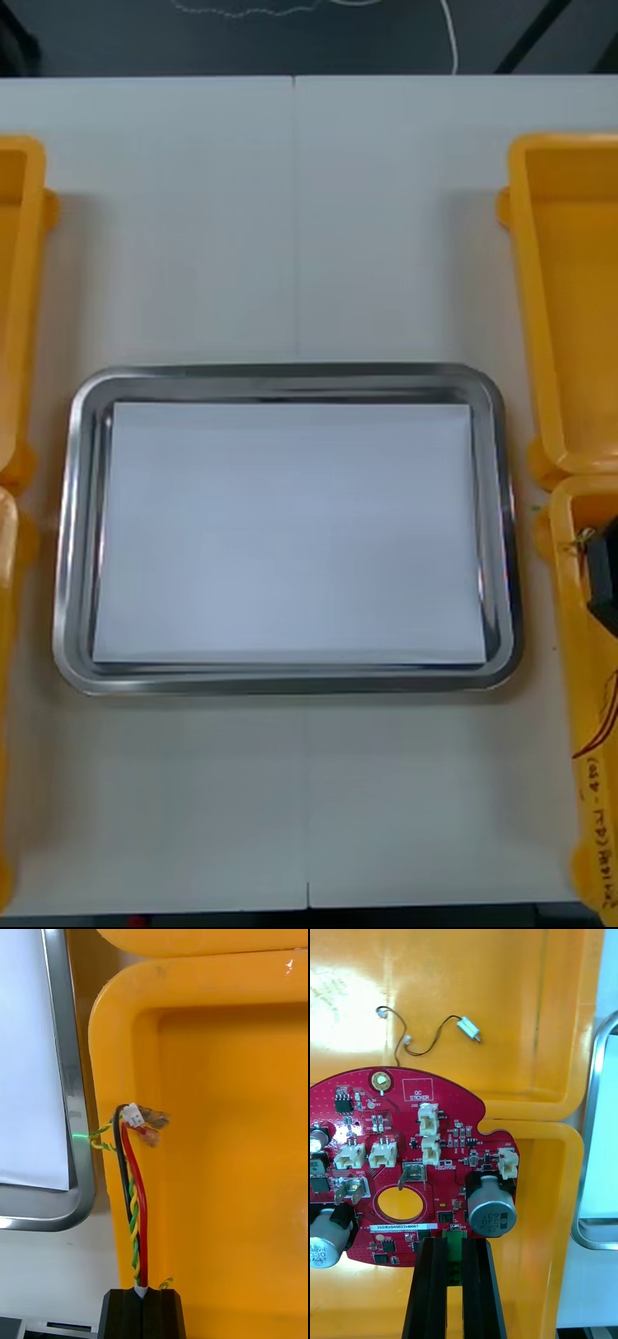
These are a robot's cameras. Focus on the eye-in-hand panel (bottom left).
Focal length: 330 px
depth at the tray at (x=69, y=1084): 0.170m
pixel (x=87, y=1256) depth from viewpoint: 0.257m
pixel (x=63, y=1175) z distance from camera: 0.219m
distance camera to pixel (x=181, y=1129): 0.201m
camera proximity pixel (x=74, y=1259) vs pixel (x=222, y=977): Pixel (x=222, y=977)
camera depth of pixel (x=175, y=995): 0.111m
